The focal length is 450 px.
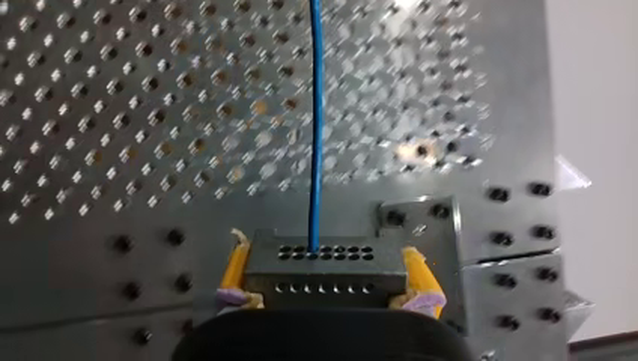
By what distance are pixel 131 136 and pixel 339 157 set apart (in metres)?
0.125

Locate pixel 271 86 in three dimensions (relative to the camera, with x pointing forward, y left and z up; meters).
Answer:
(0.276, 0.030, 0.065)

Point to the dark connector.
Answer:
(324,276)

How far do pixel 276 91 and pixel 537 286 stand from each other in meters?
0.219

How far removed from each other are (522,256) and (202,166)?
0.721ft

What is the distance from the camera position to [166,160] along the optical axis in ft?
0.897

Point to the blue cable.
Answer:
(315, 113)

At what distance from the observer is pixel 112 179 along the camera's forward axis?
271mm

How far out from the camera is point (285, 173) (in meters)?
0.283

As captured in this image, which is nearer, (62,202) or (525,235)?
(62,202)

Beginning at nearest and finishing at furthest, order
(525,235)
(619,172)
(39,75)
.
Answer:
(39,75) < (525,235) < (619,172)

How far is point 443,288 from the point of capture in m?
0.300

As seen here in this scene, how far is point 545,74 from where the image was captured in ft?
0.967

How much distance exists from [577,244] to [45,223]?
0.368m

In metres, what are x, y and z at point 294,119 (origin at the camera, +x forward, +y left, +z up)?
(0.279, 0.016, 0.046)

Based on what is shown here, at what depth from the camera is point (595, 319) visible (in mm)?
363

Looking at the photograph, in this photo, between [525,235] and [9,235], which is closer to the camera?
[9,235]

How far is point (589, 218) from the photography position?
13.50 inches

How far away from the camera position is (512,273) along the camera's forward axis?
0.308 meters
